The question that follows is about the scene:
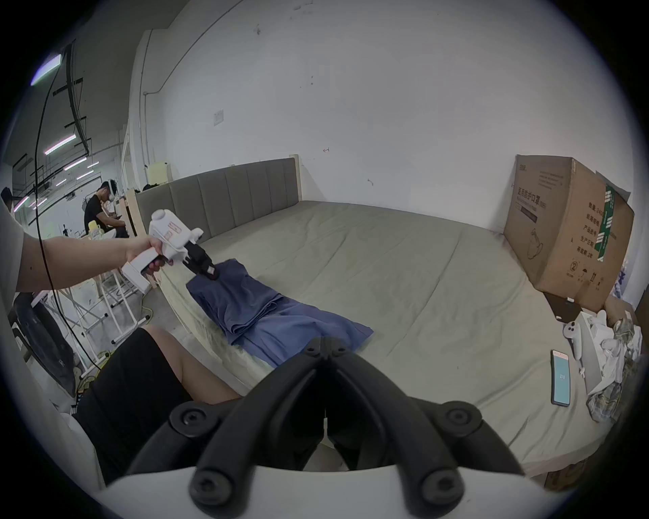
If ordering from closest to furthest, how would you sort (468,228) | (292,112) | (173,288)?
1. (173,288)
2. (468,228)
3. (292,112)

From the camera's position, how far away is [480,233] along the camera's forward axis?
0.818 meters

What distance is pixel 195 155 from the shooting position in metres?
2.061

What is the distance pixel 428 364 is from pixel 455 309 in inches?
7.56

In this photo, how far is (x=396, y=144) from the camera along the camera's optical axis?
3.227 ft

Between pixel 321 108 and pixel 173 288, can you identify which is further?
pixel 321 108

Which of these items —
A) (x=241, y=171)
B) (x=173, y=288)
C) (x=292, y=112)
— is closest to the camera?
(x=173, y=288)

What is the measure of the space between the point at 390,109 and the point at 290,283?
1.144 metres

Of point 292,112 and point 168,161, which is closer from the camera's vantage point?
point 292,112

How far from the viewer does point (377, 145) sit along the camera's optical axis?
1.047m

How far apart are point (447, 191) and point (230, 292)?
120.2 cm

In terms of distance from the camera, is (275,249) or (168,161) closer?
(275,249)

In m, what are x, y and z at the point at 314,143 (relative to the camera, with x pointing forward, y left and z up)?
(1.253, 0.076, 0.857)

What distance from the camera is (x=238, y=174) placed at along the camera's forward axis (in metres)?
0.976

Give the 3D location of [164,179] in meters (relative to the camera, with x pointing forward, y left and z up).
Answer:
(2.830, 3.312, 1.661)

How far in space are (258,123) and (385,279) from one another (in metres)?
1.708

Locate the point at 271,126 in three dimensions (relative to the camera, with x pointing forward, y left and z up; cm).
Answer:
(133.3, 44.7, 113.1)

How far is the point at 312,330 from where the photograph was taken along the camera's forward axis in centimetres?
32.2

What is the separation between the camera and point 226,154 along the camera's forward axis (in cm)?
174.4

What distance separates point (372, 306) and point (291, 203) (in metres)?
1.173

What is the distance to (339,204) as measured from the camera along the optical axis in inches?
51.24

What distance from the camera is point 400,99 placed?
2.687 ft

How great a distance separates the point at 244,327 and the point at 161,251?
27.9 centimetres
